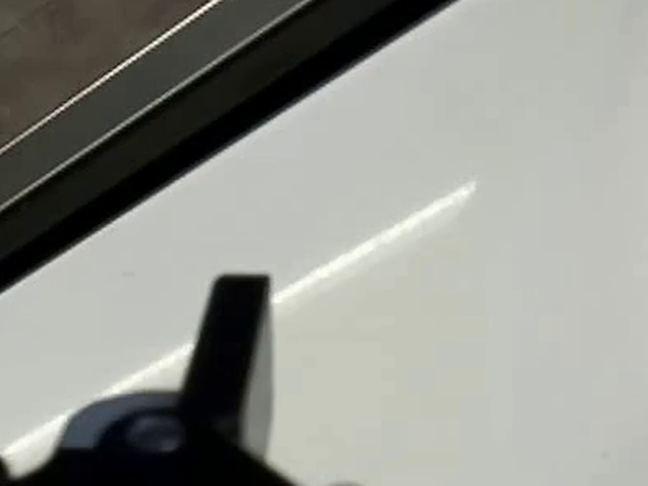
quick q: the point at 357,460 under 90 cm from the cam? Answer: Yes
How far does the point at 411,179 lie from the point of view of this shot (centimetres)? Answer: It's about 33.8 cm away.
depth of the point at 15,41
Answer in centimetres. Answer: About 134.7 cm.
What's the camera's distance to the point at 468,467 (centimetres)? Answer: Somewhere near 36.1 cm.
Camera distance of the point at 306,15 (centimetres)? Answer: Maybe 39.1 cm.
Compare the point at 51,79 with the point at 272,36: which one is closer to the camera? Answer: It's the point at 272,36.
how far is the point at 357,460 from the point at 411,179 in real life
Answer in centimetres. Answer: ~9.2 cm
